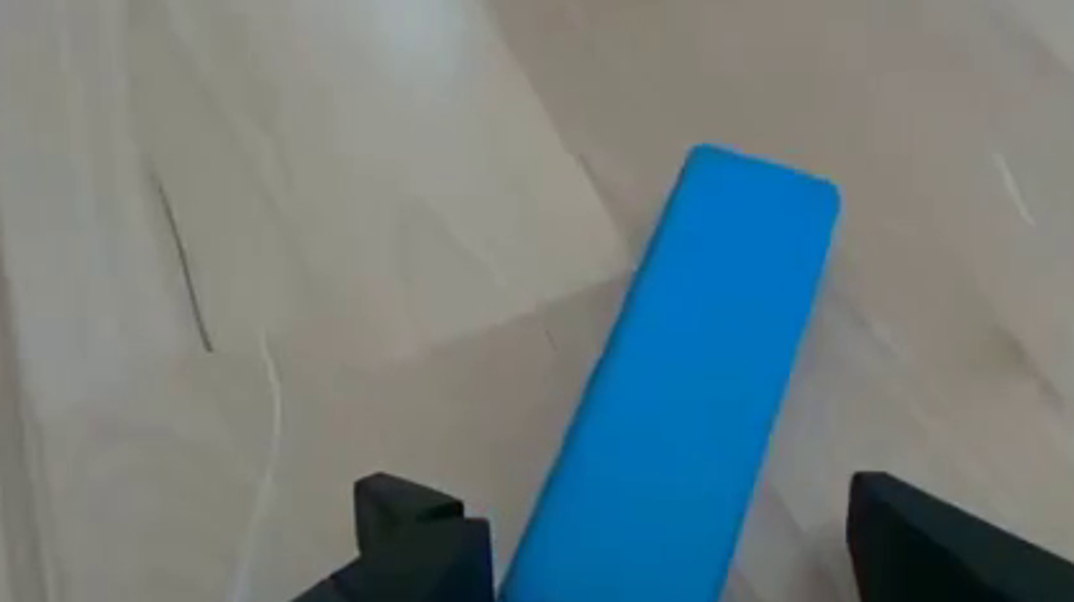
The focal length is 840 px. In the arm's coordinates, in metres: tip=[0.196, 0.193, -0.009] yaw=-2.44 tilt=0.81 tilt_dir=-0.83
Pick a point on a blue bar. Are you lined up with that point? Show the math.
Blue bar: pixel (672, 408)
Spot straight below the gripper: (699, 513)
Gap right in the picture ~ -0.003 m
Gap up in the picture ~ 0.012 m
Picture right, in the arm's axes = (cos(yaw), sin(yaw)) = (cos(-2.44), sin(-2.44)) = (-0.764, -0.645)
Picture up, in the arm's axes = (-sin(yaw), cos(yaw)) = (0.645, -0.764)
Move = gap right * picture right + gap up * picture up = -0.003 * (-0.764, -0.645) + 0.012 * (0.645, -0.764) = (0.010, -0.007) m
Target = tip + move = (0.196, 0.193) + (0.010, -0.007) = (0.206, 0.186) m
Distance to move = sqrt(0.010**2 + (-0.007)**2) = 0.012 m
Lined up (within 0.02 m)? 0.012 < 0.02, so yes
